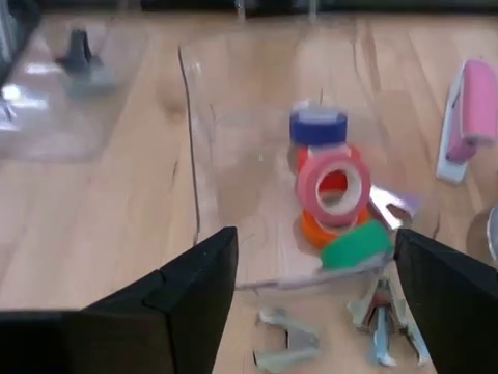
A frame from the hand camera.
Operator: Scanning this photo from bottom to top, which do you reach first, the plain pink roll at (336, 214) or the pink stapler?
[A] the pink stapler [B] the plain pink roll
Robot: B
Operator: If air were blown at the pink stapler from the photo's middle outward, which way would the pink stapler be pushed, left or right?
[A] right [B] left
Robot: A
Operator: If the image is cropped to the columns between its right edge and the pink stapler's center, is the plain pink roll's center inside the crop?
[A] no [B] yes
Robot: A
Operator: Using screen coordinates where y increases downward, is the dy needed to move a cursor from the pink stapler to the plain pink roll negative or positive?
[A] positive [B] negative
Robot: A
